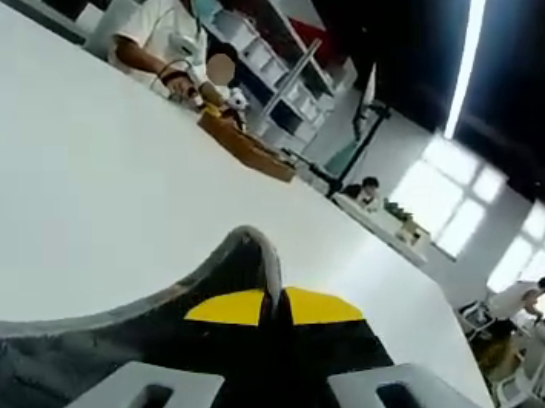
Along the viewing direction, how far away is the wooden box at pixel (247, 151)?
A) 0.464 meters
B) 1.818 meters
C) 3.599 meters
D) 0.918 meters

D

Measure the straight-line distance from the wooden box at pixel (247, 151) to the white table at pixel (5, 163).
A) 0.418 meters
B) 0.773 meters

B

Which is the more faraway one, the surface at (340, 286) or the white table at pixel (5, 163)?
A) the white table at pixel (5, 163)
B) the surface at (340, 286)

B

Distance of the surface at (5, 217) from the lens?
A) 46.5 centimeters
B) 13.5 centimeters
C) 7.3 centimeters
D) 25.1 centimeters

B

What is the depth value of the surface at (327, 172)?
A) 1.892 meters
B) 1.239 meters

A

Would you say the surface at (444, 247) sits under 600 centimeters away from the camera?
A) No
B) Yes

B

